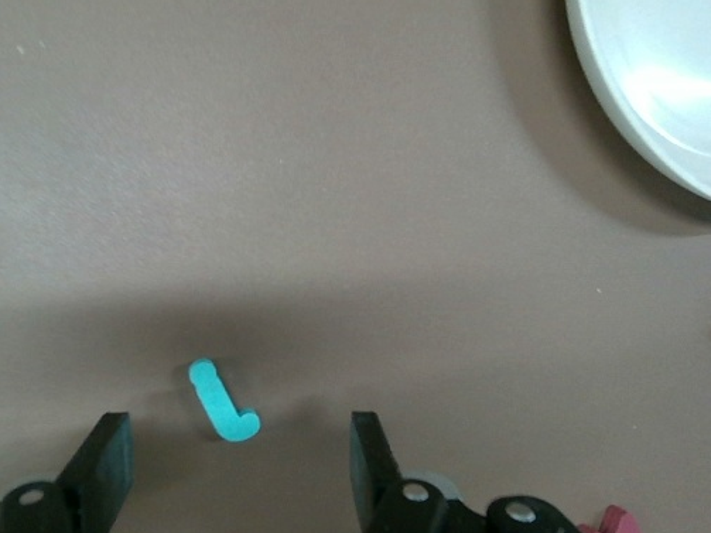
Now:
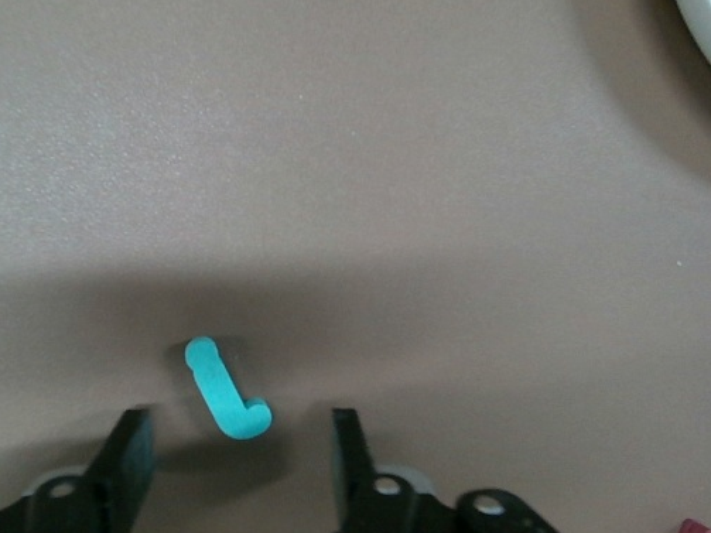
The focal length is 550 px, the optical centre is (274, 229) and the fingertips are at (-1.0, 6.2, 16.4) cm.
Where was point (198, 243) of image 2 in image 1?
[199, 282]
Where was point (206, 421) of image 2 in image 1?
[205, 428]
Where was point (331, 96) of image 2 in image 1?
[306, 160]
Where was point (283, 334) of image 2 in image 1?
[271, 354]
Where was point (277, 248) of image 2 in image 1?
[264, 284]
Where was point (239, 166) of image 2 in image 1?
[231, 218]
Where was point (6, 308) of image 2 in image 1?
[15, 334]
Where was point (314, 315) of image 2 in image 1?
[297, 339]
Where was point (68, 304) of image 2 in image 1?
[77, 332]
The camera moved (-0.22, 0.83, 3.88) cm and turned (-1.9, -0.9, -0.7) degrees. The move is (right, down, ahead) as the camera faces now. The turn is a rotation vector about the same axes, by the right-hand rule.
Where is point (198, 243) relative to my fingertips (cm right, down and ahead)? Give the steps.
Same point in image 1: (199, 282)
Lens distortion: small
Without the rotation = (199, 282) rotated by (1.9, 0.9, 0.7) degrees = (207, 263)
Disparity in y = 263 - 243 = 20 px
Pixels from centre = 263 - 229 = 34 px
Depth = (focal length * move down - pixels from centre * move ahead) / disparity = (550 * 0.83 - 34 * 3.88) / 20 = (456.5 - 131.92) / 20 = 324.58 / 20 = 16.2 cm
Right of the camera = (x - centre x) * depth / focal length = (198 - 274) * 16.2 / 550 = -2.2 cm
Down from the camera = (y - centre y) * depth / focal length = (243 - 229) * 16.2 / 550 = 0.4 cm
From the fingertips = (right, down, depth) - fingertips = (-2.2, 0.4, 16.2) - (-1.0, 6.2, 16.4) = (-1.2, -5.8, -0.2) cm
Between the fingers? no
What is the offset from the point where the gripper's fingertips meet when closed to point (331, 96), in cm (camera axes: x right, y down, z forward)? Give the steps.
Same point in image 1: (306, 160)
Lens distortion: small
Without the rotation = (306, 160) rotated by (1.9, 0.9, 0.7) degrees = (316, 142)
Disparity in y = 142 - 96 = 46 px
Pixels from centre = 142 - 229 = -87 px
Depth = (focal length * move down - pixels from centre * move ahead) / disparity = (550 * 0.83 - (-87) * 3.88) / 46 = (456.5 - (-337.56)) / 46 = 794.06 / 46 = 17.3 cm
Right of the camera = (x - centre x) * depth / focal length = (331 - 274) * 17.3 / 550 = 1.8 cm
Down from the camera = (y - centre y) * depth / focal length = (96 - 229) * 17.3 / 550 = -4.2 cm
From the fingertips = (right, down, depth) - fingertips = (1.8, -4.2, 17.3) - (-1.0, 6.2, 16.4) = (2.8, -10.4, 0.9) cm
Between the fingers? no
